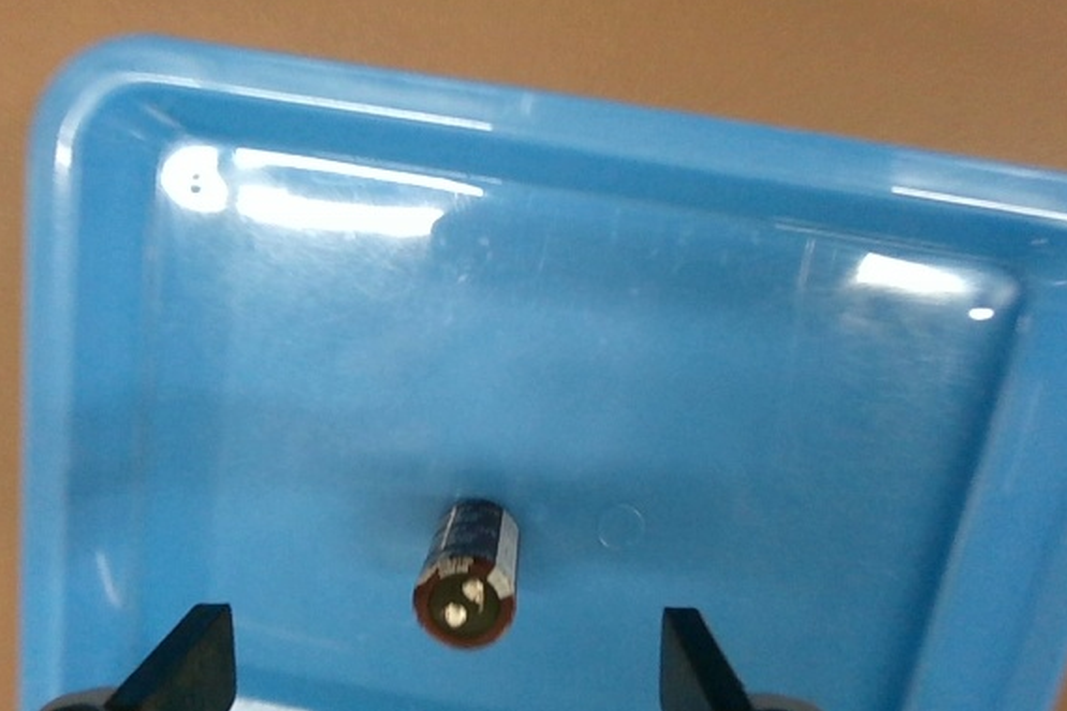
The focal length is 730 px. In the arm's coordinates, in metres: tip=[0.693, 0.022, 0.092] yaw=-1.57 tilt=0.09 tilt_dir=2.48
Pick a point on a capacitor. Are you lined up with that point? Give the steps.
Capacitor: pixel (463, 597)
Going straight down, the gripper lands at: (466, 563)
Error right in the image ≈ -0.001 m
Error up in the image ≈ -0.009 m
Image right, in the arm's axes = (cos(yaw), sin(yaw)) = (cos(-1.57), sin(-1.57)) = (0.001, -1.000)
Image up, in the arm's axes = (-sin(yaw), cos(yaw)) = (1.000, 0.001)
Move = error right × image right + error up × image up = -0.001 × (0.001, -1.000) + (-0.009) × (1.000, 0.001) = (-0.009, 0.001) m
Target = tip + move = (0.693, 0.022) + (-0.009, 0.001) = (0.684, 0.023) m
Length of the move = √((-0.009)² + 0.001²) = 0.009 m
Lined up (within 0.02 m)? 0.009 < 0.02, so yes
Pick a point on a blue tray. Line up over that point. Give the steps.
Blue tray: pixel (755, 369)
Going straight down, the gripper lands at: (466, 563)
Error right in the image ≈ 0.093 m
Error up in the image ≈ 0.048 m
Image right, in the arm's axes = (cos(yaw), sin(yaw)) = (cos(-1.57), sin(-1.57)) = (0.001, -1.000)
Image up, in the arm's axes = (-sin(yaw), cos(yaw)) = (1.000, 0.001)
Move = error right × image right + error up × image up = 0.093 × (0.001, -1.000) + 0.048 × (1.000, 0.001) = (0.048, -0.093) m
Target = tip + move = (0.693, 0.022) + (0.048, -0.093) = (0.741, -0.071) m
Length of the move = √(0.048² + (-0.093)²) = 0.105 m
Lined up to begin with (within 0.02 m)? 0.105 ≥ 0.02, so no
